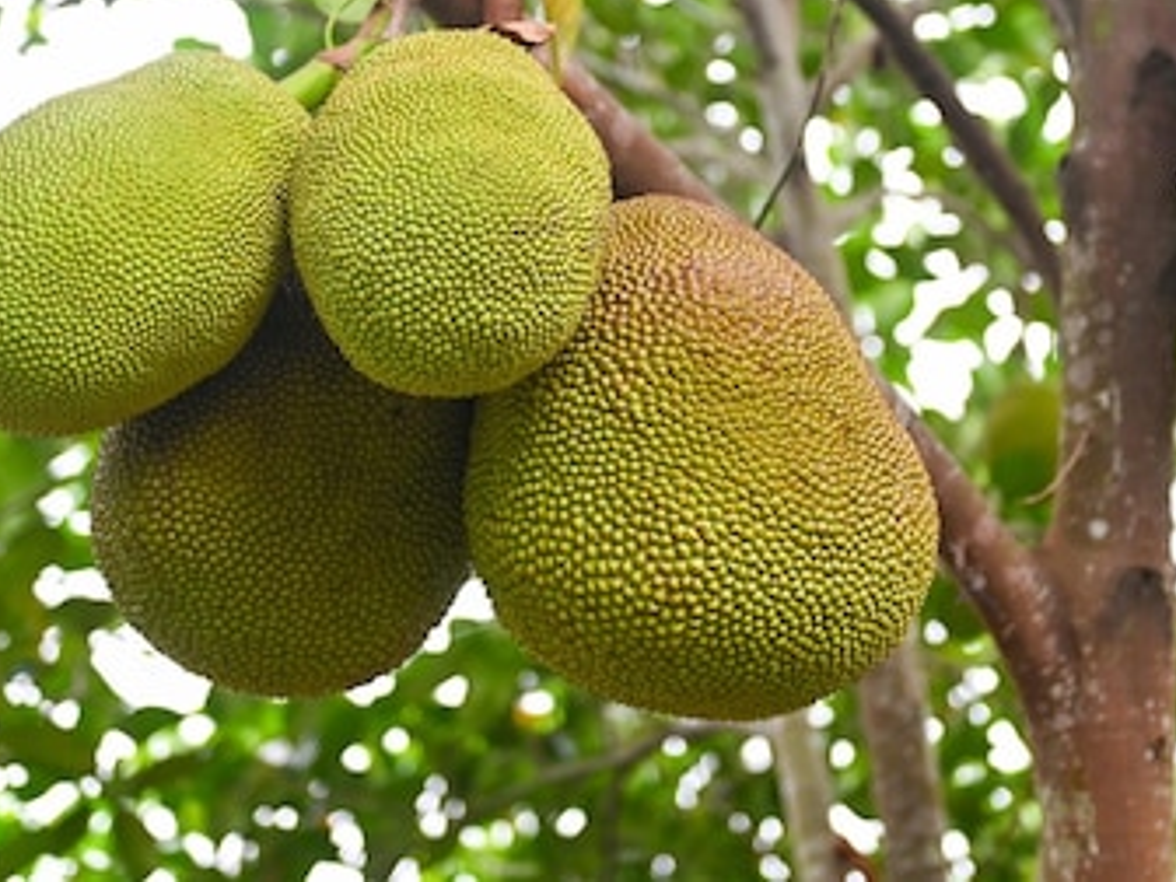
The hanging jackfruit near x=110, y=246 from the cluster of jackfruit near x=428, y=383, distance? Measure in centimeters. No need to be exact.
19 cm.
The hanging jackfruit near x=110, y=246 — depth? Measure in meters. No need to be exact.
1.87 m.
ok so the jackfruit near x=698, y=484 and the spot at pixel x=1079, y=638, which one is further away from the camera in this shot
The spot at pixel x=1079, y=638.
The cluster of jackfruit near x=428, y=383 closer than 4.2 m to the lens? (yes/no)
Yes.
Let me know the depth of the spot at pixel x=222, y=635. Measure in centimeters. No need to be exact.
195 cm.
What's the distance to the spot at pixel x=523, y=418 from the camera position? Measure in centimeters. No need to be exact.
193 cm.
